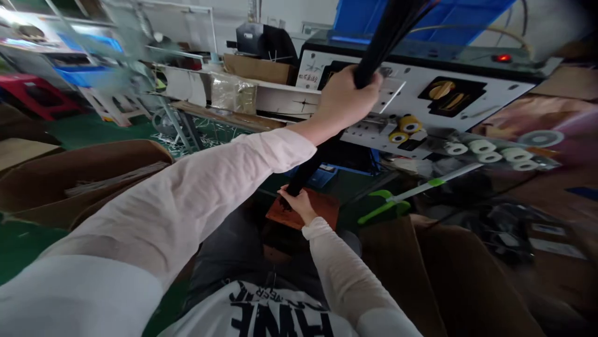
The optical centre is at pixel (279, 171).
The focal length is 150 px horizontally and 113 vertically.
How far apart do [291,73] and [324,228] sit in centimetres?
54.6

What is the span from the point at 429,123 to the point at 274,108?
15.62 inches

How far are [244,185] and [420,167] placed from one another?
6.043 ft

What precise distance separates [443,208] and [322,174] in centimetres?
113.5

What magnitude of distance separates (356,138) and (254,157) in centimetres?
40.1

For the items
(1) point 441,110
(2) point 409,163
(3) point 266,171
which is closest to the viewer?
(3) point 266,171

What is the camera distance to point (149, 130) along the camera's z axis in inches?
72.41

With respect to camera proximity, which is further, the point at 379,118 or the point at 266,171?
the point at 379,118

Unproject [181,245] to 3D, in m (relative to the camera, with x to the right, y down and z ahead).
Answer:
(-0.088, 0.089, 0.132)

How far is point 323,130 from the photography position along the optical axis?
164mm

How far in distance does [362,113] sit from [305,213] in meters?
0.338

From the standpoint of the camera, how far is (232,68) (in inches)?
17.81

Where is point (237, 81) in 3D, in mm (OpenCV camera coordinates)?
(-109, -303, 380)

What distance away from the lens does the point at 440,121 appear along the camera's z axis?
340 millimetres

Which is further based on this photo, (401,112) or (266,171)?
(401,112)

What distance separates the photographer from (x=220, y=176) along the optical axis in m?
0.148

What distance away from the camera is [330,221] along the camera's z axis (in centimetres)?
55.2

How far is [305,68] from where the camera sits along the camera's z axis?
0.352 meters

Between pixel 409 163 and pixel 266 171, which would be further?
pixel 409 163

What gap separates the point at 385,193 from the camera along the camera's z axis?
3.804ft

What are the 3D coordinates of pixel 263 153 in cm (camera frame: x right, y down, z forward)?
(-1.7, -2.3, 15.6)

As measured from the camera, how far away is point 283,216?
1.830 ft

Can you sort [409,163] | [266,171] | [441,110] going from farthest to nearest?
[409,163] > [441,110] > [266,171]
